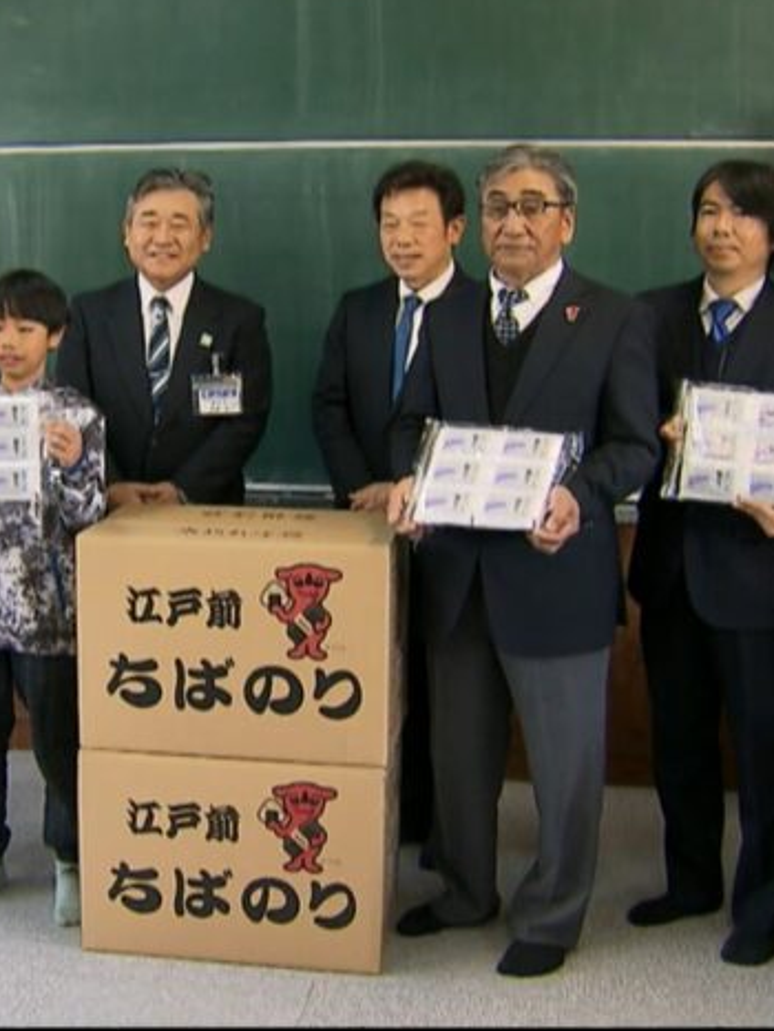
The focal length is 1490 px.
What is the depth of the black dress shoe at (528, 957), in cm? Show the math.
Opposite edges: (500, 957), (564, 965)
True size across the line of sight ~ 12.2 cm
Apparent size = sqrt((564 - 500)**2 + (965 - 957)**2) = 64 px
Depth = focal length * true size / apparent size = 1490 * 12.2 / 64 = 284.0 cm
